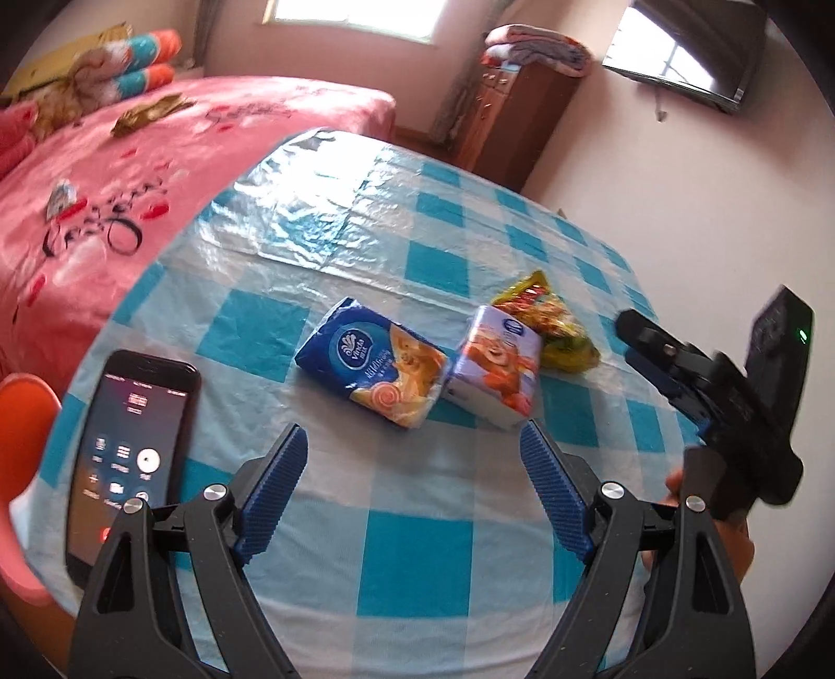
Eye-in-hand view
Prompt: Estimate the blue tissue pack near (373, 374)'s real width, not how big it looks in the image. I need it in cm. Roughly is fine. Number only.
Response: 8

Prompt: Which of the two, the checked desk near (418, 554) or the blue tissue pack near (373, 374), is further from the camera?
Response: blue tissue pack

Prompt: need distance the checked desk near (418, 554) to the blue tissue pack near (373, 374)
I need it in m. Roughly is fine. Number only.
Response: 0.10

